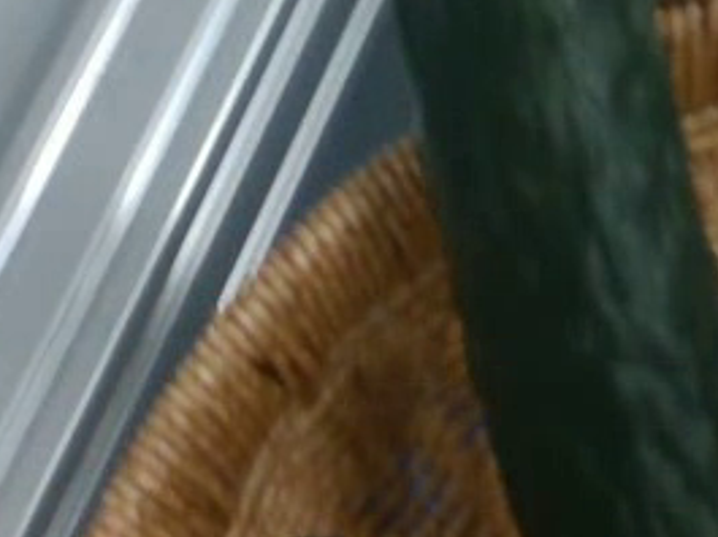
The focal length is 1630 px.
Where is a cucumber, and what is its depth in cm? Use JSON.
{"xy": [610, 326], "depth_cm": 21.2}
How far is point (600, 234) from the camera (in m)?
0.211
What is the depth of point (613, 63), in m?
0.212
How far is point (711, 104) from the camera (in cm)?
27.5
